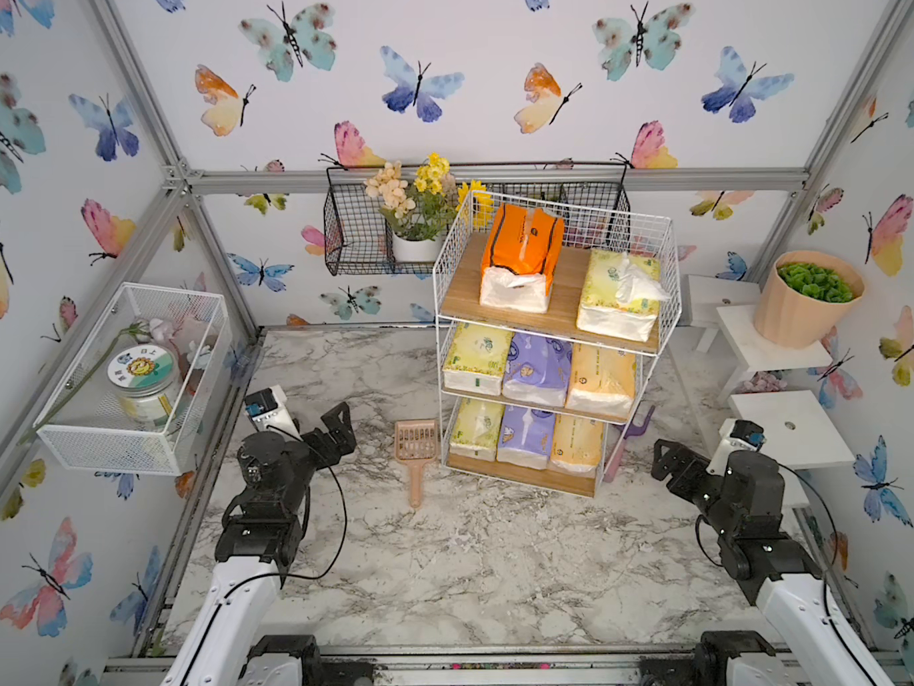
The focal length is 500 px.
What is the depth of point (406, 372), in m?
1.15
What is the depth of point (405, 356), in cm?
117.9
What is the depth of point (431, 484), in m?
0.97
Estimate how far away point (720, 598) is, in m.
0.84
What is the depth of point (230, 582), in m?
0.53
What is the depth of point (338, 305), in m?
1.23
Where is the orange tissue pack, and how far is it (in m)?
(521, 256), 0.648 m
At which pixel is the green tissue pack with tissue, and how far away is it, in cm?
(621, 293), 63.0 cm
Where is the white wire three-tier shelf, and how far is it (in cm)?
(555, 321), 67.6 cm
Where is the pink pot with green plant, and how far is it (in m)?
(803, 297), 0.790 m
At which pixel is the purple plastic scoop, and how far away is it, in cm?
(630, 429), 105.4 cm
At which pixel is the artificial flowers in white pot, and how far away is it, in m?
(419, 220), 0.942 m
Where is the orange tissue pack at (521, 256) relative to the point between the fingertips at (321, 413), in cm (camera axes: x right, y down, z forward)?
30.3, -21.3, -15.8
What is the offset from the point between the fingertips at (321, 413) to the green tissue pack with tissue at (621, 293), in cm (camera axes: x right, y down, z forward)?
42.7, -16.3, -17.5
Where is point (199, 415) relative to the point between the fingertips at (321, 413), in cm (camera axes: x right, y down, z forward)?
-14.7, -0.4, -9.2
